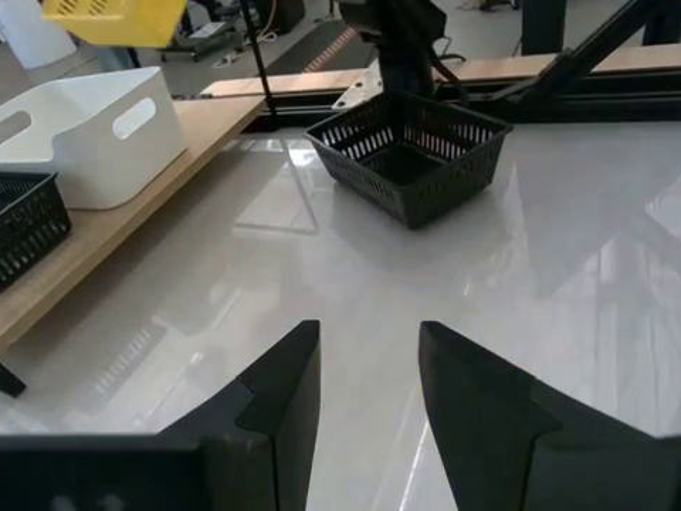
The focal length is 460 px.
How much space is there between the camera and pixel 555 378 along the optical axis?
26.4 centimetres

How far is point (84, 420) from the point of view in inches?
12.10

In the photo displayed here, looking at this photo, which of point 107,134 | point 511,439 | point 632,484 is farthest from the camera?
point 107,134

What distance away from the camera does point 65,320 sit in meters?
0.39

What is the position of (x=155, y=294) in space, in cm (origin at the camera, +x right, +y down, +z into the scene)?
(-16.3, 3.4, 39.8)

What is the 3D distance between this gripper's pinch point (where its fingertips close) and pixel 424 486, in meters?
0.16

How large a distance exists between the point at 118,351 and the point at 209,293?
8.3cm

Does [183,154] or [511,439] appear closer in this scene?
[511,439]

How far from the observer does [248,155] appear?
575 mm

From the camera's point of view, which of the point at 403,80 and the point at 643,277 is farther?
the point at 403,80

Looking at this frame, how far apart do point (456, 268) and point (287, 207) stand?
18.9 cm

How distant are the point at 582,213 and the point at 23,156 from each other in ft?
1.76

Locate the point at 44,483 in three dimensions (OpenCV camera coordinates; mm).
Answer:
(-22, 17, 34)

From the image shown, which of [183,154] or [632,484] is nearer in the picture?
[632,484]

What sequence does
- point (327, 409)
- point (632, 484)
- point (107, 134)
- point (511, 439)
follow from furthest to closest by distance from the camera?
point (107, 134)
point (327, 409)
point (511, 439)
point (632, 484)

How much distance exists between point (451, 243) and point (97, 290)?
1.053 ft

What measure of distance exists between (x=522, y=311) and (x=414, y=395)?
94 mm

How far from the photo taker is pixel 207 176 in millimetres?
552

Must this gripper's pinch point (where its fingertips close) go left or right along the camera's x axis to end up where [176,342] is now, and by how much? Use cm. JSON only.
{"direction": "left", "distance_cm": 13.3}

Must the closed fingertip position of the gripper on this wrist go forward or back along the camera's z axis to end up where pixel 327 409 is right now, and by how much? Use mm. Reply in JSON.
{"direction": "forward", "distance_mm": 170}

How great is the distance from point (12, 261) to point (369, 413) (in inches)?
12.17

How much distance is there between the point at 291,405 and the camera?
0.217 ft

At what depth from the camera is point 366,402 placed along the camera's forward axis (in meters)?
0.28

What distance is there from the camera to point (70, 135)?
373 mm

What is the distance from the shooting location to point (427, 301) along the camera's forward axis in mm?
329

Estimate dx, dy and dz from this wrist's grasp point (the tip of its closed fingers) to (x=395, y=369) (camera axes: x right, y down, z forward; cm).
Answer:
(2.7, 5.2, 18.2)

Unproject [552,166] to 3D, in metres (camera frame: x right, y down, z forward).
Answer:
(0.189, -0.079, 0.413)
